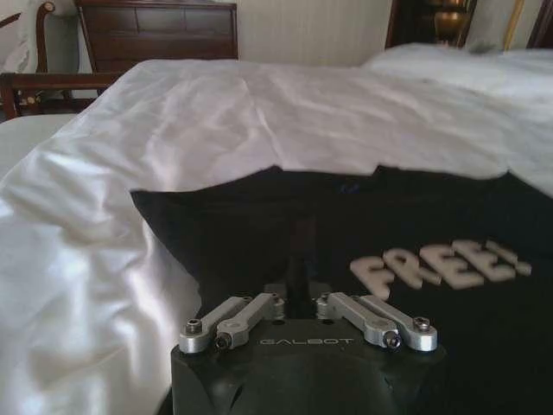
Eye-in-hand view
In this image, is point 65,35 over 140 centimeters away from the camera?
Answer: yes
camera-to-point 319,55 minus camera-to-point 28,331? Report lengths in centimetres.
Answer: 313.9 centimeters
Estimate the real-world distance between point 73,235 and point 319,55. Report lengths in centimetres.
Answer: 348.9 centimeters
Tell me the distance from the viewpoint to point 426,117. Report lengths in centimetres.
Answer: 76.3 centimeters
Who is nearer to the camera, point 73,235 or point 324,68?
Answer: point 73,235
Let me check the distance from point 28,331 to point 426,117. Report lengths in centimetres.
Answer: 78.9 centimeters
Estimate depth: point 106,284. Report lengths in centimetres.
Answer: 28.6 centimeters
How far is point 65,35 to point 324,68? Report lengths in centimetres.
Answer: 220.7 centimeters
